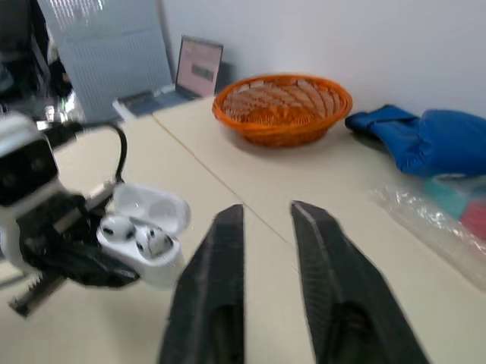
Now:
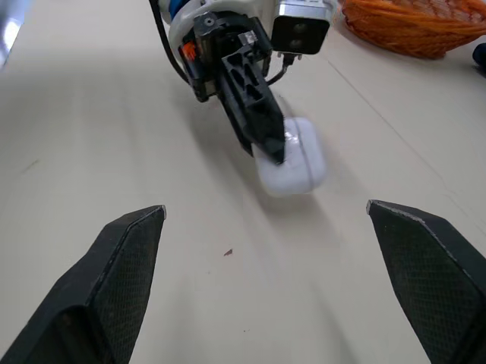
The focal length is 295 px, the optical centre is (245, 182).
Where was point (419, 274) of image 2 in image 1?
on the gripper
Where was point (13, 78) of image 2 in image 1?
out of view
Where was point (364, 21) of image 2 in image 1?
[248, 136]
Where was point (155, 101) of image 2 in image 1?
[86, 310]
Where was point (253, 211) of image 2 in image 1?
out of view
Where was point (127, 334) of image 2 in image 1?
on the gripper
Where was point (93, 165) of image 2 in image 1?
out of view
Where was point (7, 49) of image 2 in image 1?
out of view
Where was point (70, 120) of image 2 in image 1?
out of view
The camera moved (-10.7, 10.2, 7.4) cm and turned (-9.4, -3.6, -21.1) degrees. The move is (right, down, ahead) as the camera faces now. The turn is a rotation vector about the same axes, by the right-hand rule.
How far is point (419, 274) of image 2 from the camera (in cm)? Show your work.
Same point in image 1: it moves with the camera, so can't triangulate
Estimated depth ~ 7.5 cm
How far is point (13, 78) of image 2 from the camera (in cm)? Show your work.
Same point in image 1: out of view, so can't triangulate
Estimated depth ~ 28.4 cm
